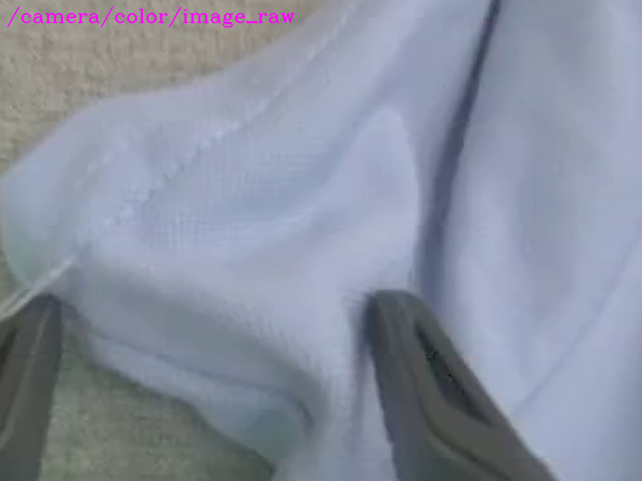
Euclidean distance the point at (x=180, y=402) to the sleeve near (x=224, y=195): 3cm
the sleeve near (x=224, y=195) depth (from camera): 11cm
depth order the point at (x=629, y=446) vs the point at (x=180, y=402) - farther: The point at (x=629, y=446)
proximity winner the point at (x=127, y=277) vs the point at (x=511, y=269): The point at (x=127, y=277)
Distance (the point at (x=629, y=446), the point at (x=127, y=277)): 9cm
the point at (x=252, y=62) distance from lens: 12cm
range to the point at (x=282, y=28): 13cm
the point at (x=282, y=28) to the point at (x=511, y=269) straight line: 5cm
